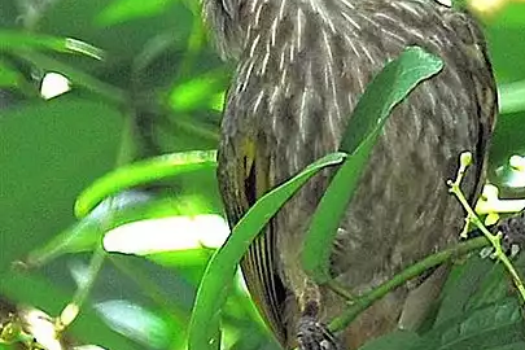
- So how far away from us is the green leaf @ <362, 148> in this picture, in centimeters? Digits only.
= 73.0
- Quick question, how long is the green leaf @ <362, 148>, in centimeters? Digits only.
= 7.4
